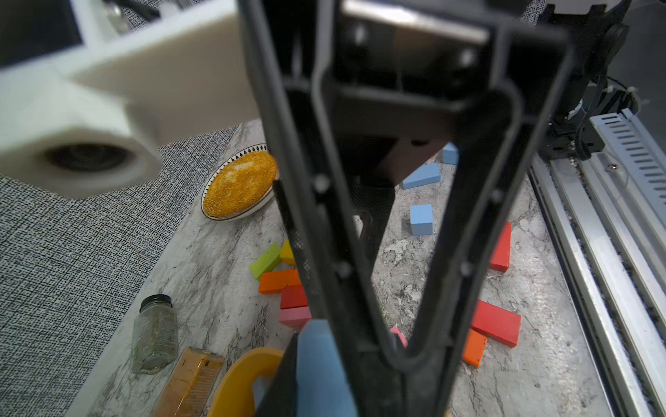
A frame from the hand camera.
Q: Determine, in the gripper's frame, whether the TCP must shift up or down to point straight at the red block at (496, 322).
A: Down
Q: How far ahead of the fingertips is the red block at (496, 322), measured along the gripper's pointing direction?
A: ~10.6 cm
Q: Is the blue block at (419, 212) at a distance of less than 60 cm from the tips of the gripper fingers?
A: Yes
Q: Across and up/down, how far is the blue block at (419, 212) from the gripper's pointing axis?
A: Right: 11.1 cm, down: 5.8 cm
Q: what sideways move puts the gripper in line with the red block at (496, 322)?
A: Right: 16.2 cm
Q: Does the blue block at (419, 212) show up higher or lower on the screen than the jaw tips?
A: Higher
